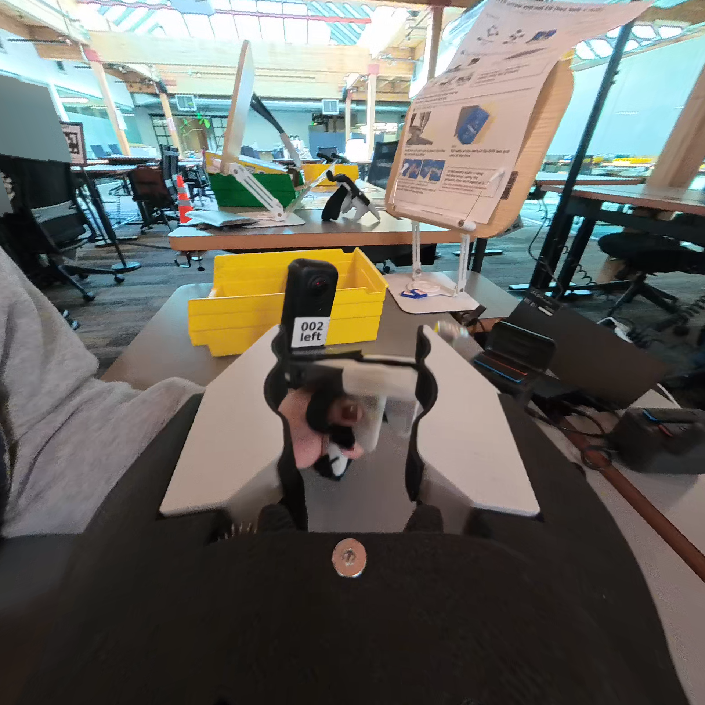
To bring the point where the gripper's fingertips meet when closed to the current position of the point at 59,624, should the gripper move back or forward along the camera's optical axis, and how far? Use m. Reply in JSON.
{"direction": "back", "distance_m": 0.107}

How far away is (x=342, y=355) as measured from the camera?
0.818 ft

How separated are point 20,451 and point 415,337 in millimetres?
479

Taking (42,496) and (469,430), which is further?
(42,496)

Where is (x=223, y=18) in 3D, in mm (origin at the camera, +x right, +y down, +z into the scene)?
(-2122, -5496, 4863)

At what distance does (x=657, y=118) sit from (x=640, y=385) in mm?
4526

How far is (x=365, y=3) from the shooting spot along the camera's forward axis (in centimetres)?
430.6

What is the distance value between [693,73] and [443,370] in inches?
190.52

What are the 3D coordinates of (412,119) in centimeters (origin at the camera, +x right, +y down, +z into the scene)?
(12.4, -48.0, 60.8)

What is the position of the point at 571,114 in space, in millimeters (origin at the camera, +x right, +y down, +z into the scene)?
(2786, -3029, 3763)

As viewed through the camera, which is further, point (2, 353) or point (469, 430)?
point (2, 353)

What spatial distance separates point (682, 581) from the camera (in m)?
0.223

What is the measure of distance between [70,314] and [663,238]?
3924 millimetres

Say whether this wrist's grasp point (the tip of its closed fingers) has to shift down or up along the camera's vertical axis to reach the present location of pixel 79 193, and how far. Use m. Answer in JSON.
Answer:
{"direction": "up", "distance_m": 1.625}

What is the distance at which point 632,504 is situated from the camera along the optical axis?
0.903 ft

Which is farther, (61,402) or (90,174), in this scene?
(90,174)

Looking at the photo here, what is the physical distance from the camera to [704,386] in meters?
1.354

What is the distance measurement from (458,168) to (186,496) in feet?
2.081

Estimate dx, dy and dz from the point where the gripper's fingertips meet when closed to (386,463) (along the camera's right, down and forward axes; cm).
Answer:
(3.6, 12.8, 15.5)

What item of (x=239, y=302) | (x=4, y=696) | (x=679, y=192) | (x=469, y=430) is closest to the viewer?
(x=469, y=430)

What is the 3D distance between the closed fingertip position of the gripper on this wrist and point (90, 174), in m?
4.472

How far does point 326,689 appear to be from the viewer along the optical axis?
3.8cm

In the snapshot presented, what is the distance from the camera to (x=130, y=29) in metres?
4.909

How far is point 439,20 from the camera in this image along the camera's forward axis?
4.786 meters

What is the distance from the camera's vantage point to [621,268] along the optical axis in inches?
81.68

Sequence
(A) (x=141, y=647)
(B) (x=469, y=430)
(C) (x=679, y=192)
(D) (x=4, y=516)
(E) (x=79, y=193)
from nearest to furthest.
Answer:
1. (A) (x=141, y=647)
2. (B) (x=469, y=430)
3. (D) (x=4, y=516)
4. (C) (x=679, y=192)
5. (E) (x=79, y=193)

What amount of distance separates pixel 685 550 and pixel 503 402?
309 mm
